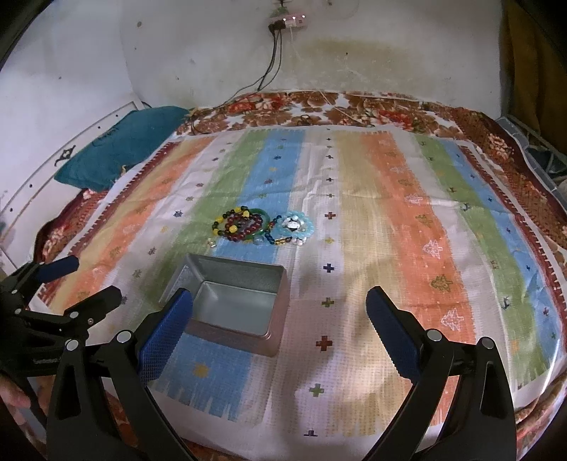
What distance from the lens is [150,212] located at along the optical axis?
47.0 cm

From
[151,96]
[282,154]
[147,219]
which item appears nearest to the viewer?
[147,219]

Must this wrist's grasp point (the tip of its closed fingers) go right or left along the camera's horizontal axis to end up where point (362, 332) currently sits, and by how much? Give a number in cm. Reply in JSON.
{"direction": "right", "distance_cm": 9.7}

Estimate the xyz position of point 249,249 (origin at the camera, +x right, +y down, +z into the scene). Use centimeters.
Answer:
(-5.6, 3.0, 36.4)

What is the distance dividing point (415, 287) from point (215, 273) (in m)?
0.294

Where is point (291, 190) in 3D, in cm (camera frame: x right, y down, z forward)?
(1.8, -8.8, 46.0)

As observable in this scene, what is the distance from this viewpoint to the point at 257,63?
797mm

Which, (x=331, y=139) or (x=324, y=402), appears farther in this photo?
(x=331, y=139)

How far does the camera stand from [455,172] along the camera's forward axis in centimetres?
47.6

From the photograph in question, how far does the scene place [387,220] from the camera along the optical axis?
36.8 cm

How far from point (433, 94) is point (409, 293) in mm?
1028

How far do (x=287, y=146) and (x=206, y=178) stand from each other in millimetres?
253

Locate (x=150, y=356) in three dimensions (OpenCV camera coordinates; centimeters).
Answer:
(-5.1, 4.8, 6.3)

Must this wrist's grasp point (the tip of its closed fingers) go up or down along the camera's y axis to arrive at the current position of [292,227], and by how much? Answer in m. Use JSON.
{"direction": "up", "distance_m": 0.045}

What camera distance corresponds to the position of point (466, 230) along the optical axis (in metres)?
0.326

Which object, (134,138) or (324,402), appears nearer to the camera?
(324,402)

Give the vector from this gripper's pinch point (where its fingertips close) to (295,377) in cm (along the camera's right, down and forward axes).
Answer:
(1.3, 12.7, 7.7)

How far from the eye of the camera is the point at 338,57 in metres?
0.718

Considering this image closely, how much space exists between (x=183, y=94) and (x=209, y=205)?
3.051 feet

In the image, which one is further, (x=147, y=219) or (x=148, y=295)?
(x=147, y=219)

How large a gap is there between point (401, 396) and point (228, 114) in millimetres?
1108

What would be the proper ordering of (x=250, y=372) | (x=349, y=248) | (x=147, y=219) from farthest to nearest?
(x=147, y=219) > (x=349, y=248) > (x=250, y=372)

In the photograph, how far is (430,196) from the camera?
0.407 m

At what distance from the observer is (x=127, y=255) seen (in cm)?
37.2

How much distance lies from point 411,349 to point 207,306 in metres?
0.284

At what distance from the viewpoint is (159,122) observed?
805mm

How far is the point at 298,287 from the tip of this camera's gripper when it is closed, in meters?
0.177
